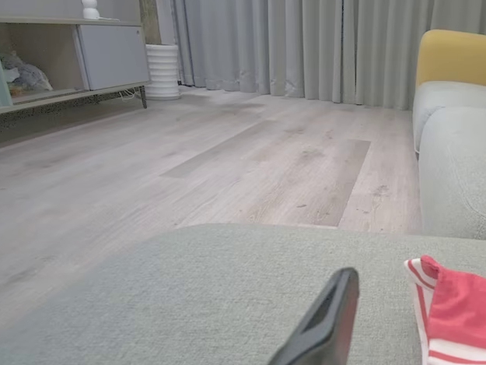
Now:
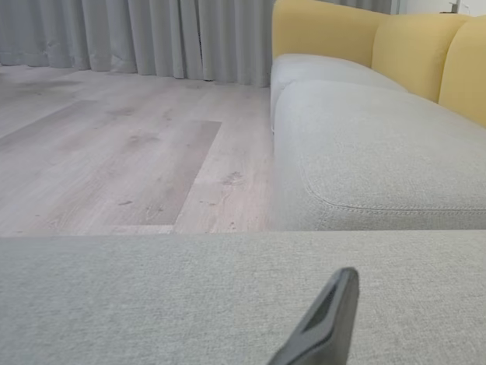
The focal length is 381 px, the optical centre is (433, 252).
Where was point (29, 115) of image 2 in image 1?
[230, 131]
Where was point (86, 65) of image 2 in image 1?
[267, 91]
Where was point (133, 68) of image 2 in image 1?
[301, 94]
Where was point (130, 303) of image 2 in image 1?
[384, 276]
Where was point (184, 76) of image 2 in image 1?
[340, 101]
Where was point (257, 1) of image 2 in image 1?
[406, 33]
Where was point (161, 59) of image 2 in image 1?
[324, 86]
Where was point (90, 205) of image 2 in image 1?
[276, 205]
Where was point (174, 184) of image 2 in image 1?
[336, 193]
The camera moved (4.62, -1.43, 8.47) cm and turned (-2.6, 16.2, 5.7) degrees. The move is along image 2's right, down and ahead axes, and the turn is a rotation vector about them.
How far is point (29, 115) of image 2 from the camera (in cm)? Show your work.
In image 1: (230, 131)
Lens distortion: too large to triangulate
Depth ≈ 157.3 cm
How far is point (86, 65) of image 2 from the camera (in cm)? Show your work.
In image 1: (267, 91)
Lens distortion: too large to triangulate
Depth ≈ 263.5 cm
